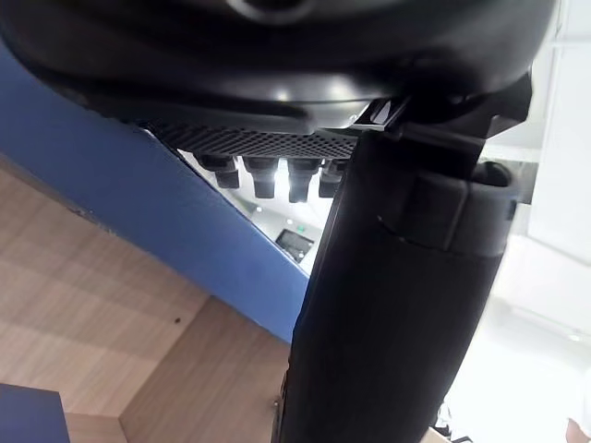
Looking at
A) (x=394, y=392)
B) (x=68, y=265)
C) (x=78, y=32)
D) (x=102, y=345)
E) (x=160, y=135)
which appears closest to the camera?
(x=78, y=32)

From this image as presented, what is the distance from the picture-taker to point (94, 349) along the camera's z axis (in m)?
0.409

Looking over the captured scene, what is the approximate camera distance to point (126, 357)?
1.440 ft

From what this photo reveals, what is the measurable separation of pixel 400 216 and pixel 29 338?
1.650 ft

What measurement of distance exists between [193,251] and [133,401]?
505mm

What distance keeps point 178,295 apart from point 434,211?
0.473 m

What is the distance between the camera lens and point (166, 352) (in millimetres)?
476

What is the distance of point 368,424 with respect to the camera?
0.062 metres

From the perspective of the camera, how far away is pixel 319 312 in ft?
0.198

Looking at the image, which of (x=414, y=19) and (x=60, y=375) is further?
(x=60, y=375)

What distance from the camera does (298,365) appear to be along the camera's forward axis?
66 millimetres

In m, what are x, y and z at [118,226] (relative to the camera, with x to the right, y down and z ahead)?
(-0.055, -0.003, 0.082)

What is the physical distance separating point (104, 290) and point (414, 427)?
0.446 metres

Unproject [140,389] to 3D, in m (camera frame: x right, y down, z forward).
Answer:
(-0.282, 0.262, 0.474)

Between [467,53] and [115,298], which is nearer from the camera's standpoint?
[467,53]

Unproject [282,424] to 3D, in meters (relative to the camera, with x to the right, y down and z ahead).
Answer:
(-0.007, 0.054, 0.080)

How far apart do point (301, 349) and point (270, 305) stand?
3.14 inches

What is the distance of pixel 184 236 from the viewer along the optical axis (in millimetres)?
104

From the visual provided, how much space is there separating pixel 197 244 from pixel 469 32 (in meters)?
0.102

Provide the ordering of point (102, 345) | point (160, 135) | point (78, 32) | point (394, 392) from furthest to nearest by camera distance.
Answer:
1. point (102, 345)
2. point (160, 135)
3. point (394, 392)
4. point (78, 32)

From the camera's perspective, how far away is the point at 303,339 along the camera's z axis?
0.065m

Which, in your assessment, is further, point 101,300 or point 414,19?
point 101,300

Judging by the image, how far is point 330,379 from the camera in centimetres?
6.0
